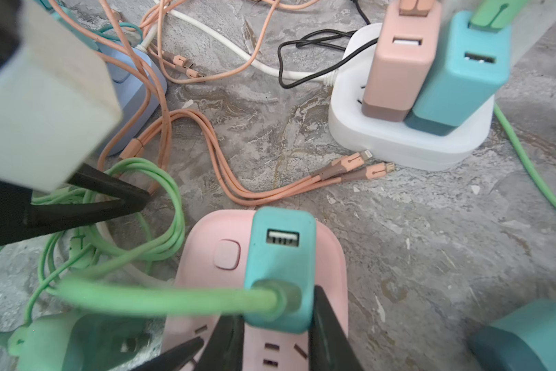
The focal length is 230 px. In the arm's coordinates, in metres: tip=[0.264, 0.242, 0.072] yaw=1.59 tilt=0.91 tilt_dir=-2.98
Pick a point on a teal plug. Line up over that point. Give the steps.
Teal plug: at (282, 243)
Spot straight below the gripper: (266, 300)
Error right in the picture ≈ 0.009 m
Error up in the picture ≈ 0.019 m
Picture right, in the arm's axes = (cos(yaw), sin(yaw)) = (cos(1.59), sin(1.59)) = (-0.019, 1.000)
Picture up, in the arm's axes = (-sin(yaw), cos(yaw)) = (-1.000, -0.019)
Move = error right × picture right + error up × picture up = 0.009 × (-0.019, 1.000) + 0.019 × (-1.000, -0.019) = (-0.019, 0.009) m
Target = tip + move = (0.264, 0.242) + (-0.019, 0.009) = (0.245, 0.251) m
Length of the move = √((-0.019)² + 0.009²) = 0.021 m
Already lined up (within 0.02 m)? 0.021 ≥ 0.02, so no
